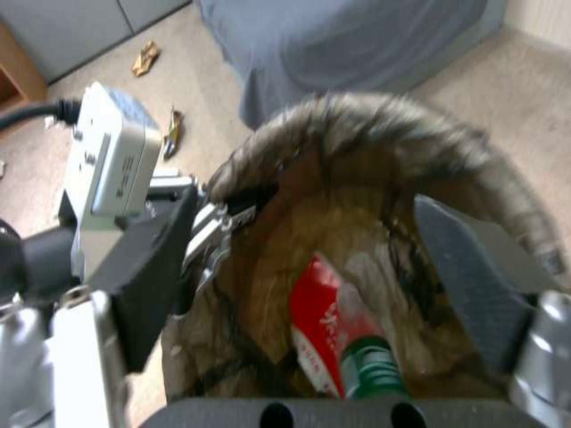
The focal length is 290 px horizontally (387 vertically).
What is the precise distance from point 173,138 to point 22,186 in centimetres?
68.4

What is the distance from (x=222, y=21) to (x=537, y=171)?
74.5cm

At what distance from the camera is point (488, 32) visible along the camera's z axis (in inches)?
33.81

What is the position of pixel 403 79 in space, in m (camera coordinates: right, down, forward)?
(0.302, -0.267, 0.770)

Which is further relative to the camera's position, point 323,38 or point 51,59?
point 51,59

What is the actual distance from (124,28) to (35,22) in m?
0.403

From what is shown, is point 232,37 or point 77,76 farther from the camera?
point 77,76

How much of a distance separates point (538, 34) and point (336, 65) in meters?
0.629

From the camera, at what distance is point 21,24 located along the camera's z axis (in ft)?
4.881

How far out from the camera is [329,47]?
604mm

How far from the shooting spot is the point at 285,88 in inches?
23.51

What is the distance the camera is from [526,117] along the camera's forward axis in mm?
692

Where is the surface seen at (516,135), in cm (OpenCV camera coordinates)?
(52.5, -13.6, 67.4)

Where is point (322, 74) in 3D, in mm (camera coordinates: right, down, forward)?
(72, -226, 628)

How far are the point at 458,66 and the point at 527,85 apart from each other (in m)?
0.171

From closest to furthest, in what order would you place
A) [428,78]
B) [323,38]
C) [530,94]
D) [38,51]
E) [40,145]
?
[323,38]
[530,94]
[428,78]
[40,145]
[38,51]

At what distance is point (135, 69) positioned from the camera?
1.402 metres

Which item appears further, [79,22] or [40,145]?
[79,22]

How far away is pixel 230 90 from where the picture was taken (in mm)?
1113

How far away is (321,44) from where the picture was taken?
23.35 inches

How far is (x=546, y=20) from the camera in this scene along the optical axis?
0.800 meters

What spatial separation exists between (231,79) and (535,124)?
0.952 m

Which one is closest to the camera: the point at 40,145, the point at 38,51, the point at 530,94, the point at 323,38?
the point at 323,38
